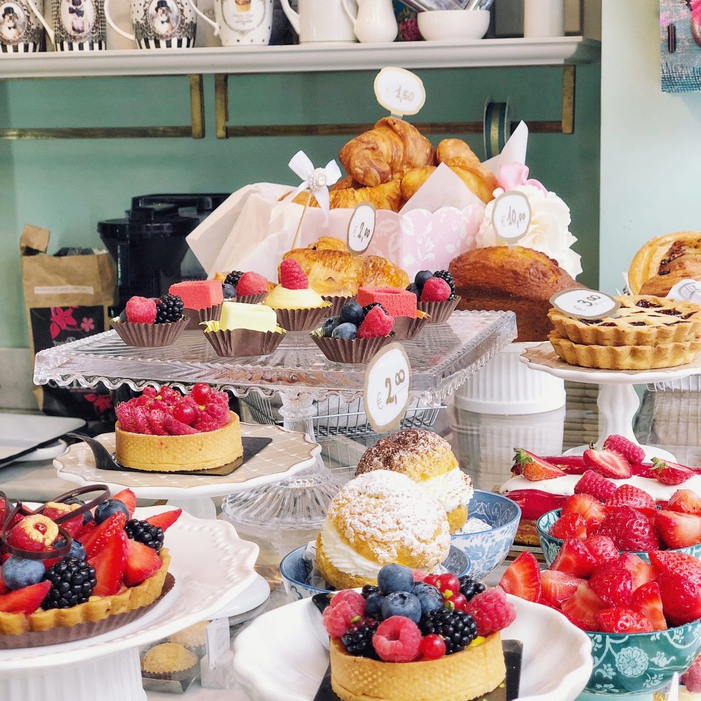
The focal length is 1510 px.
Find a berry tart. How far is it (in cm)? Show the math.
Location: (177, 430)
Edges: (114, 432), (240, 429)
Span in pixels = √((240 - 114)² + (432 - 429)²) = 126 px
Actual span ≈ 8.2 cm
Depth = focal length · actual span / span in pixels = 1510 · 8.2 / 126 = 98.3 cm
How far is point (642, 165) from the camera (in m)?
1.537
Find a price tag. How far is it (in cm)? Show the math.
Location: (387, 388)
Edges: (381, 432), (393, 343)
Span in pixels = √((393 - 381)² + (432 - 343)²) = 90 px
Actual span ≈ 5.7 cm
Depth = focal length · actual span / span in pixels = 1510 · 5.7 / 90 = 95.6 cm
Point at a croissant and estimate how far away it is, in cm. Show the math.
Location: (385, 152)
Edges: (343, 164), (428, 140)
Span in pixels = √((428 - 343)² + (164 - 140)²) = 88 px
Actual span ≈ 9.1 cm
Depth = focal length · actual span / span in pixels = 1510 · 9.1 / 88 = 156.1 cm
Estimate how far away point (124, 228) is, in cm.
174.6
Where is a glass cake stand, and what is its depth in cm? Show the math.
Location: (289, 381)
Edges: (37, 381), (514, 336)
Span in pixels = √((514 - 37)² + (381 - 336)²) = 479 px
Actual span ≈ 33.8 cm
Depth = focal length · actual span / span in pixels = 1510 · 33.8 / 479 = 106.6 cm
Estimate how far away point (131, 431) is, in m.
0.979
